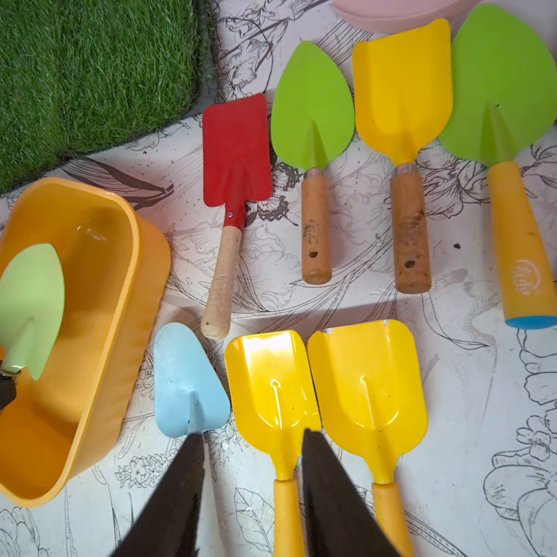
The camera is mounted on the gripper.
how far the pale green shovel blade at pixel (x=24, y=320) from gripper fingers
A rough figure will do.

It's 21 cm.

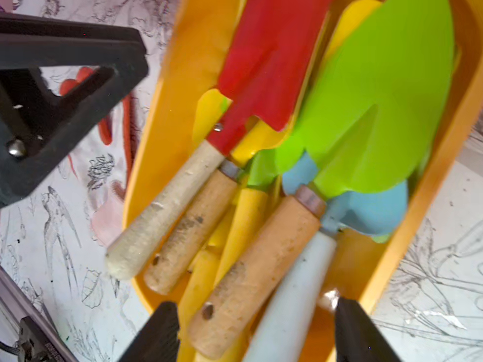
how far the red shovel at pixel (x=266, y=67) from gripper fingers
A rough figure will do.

It's 13 cm.

